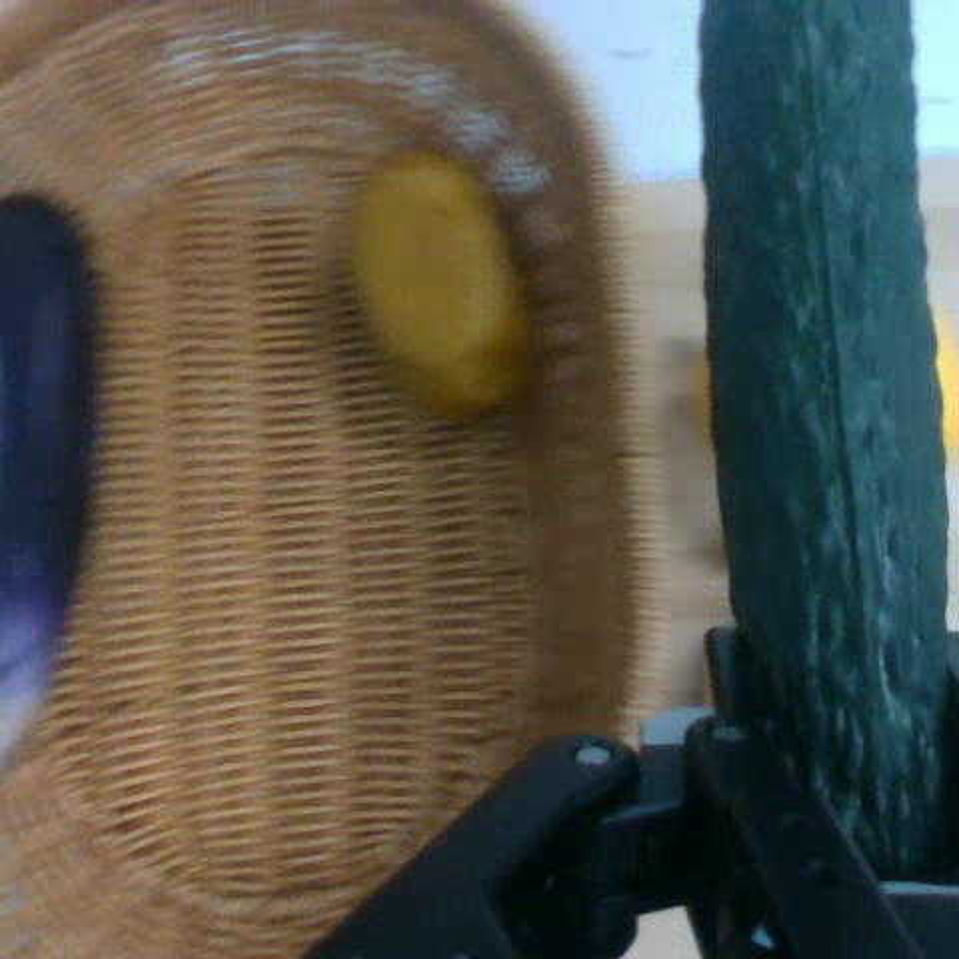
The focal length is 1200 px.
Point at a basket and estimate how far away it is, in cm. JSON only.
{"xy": [262, 600], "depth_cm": 41.6}
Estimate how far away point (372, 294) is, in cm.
38.3
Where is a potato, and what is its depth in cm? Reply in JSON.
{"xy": [438, 282], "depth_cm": 37.9}
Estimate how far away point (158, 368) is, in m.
0.432
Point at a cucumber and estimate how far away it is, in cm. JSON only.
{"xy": [824, 420], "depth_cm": 15.0}
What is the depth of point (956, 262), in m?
0.434
